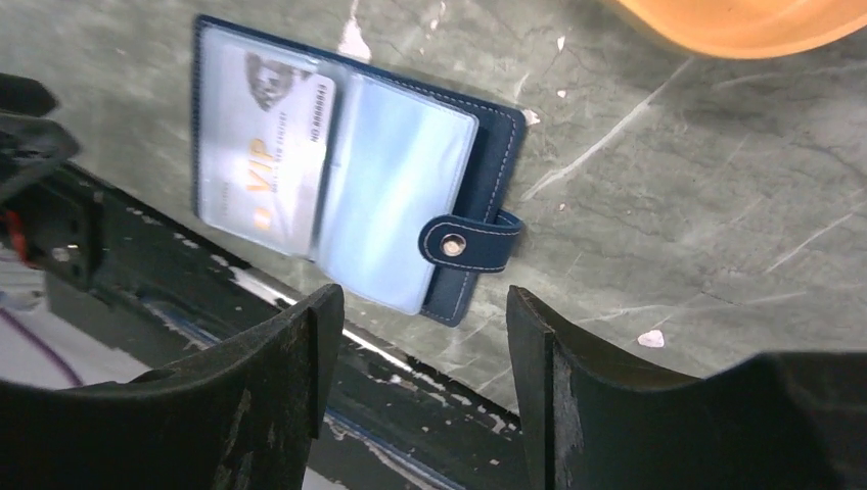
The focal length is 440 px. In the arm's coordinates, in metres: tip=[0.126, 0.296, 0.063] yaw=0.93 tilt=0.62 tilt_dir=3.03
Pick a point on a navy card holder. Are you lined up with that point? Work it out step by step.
Navy card holder: pixel (467, 237)
Going straight down, the gripper lands at: (460, 256)
Gap right in the image ≈ 0.002 m
Gap up in the image ≈ 0.009 m
Image right, in the arm's axes = (cos(yaw), sin(yaw)) = (cos(0.93), sin(0.93)) = (0.598, 0.802)
Image up, in the arm's axes = (-sin(yaw), cos(yaw)) = (-0.802, 0.598)
Move = gap right × image right + gap up × image up = 0.002 × (0.598, 0.802) + 0.009 × (-0.802, 0.598) = (-0.006, 0.007) m
Target = tip + move = (0.126, 0.296) + (-0.006, 0.007) = (0.120, 0.303) m
Distance to move = √((-0.006)² + 0.007²) = 0.009 m
Lined up (within 0.02 m)? 0.009 < 0.02, so yes
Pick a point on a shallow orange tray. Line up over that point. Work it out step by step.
Shallow orange tray: pixel (741, 30)
Going straight down, the gripper lands at: (460, 256)
Gap right in the image ≈ 0.087 m
Gap up in the image ≈ 0.084 m
Image right, in the arm's axes = (cos(yaw), sin(yaw)) = (cos(0.93), sin(0.93)) = (0.598, 0.802)
Image up, in the arm's axes = (-sin(yaw), cos(yaw)) = (-0.802, 0.598)
Move = gap right × image right + gap up × image up = 0.087 × (0.598, 0.802) + 0.084 × (-0.802, 0.598) = (-0.015, 0.120) m
Target = tip + move = (0.126, 0.296) + (-0.015, 0.120) = (0.111, 0.416) m
Distance to move = √((-0.015)² + 0.120²) = 0.121 m
Lined up before the move (within 0.02 m)? 0.121 ≥ 0.02, so no
